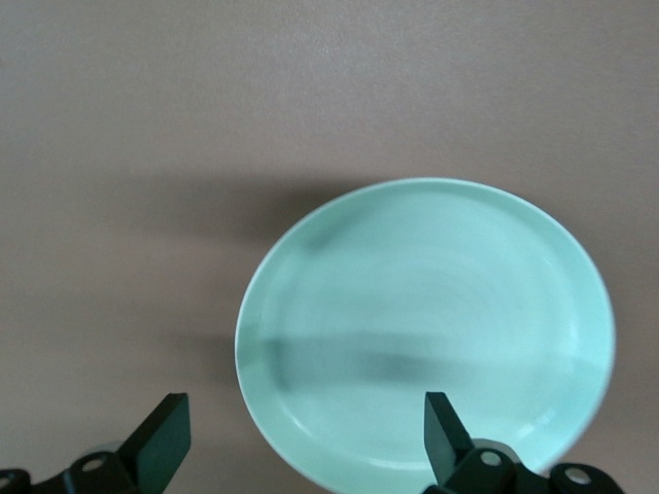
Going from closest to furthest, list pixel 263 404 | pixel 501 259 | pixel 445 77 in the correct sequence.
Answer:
pixel 445 77, pixel 501 259, pixel 263 404

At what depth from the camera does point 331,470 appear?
0.24 metres

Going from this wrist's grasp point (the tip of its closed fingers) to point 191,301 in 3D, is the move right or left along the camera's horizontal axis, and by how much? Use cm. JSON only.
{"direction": "left", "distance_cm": 6.7}

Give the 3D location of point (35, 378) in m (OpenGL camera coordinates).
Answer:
(-0.180, -0.077, -0.239)

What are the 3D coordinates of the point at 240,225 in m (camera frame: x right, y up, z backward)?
(-0.047, 0.013, -0.203)

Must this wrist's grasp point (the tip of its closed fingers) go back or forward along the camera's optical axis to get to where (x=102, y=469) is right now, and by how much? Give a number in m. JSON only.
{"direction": "back", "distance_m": 0.063}

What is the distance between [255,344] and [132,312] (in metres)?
0.07

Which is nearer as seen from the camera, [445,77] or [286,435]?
[445,77]

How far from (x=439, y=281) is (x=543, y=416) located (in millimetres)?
100

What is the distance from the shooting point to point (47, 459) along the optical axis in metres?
0.26

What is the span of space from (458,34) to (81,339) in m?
0.25

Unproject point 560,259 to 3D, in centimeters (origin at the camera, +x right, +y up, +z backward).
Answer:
(11.1, -0.4, -19.3)

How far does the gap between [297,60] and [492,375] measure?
191 millimetres

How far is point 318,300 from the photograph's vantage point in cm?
21.2

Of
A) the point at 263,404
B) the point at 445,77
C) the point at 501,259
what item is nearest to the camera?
the point at 445,77

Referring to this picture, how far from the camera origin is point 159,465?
0.406 ft

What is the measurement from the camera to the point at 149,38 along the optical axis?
178mm

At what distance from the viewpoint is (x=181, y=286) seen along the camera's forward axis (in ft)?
0.71

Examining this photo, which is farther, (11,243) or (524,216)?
(11,243)

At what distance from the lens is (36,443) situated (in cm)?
25.5

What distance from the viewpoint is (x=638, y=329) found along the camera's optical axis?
0.21 meters

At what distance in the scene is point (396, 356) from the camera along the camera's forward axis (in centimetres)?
22.0

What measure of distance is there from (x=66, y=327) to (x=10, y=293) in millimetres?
35

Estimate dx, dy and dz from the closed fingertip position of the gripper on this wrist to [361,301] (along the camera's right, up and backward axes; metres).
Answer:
(0.026, 0.036, -0.047)

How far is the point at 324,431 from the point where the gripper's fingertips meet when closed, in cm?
8.7

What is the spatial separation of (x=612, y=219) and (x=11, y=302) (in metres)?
0.32
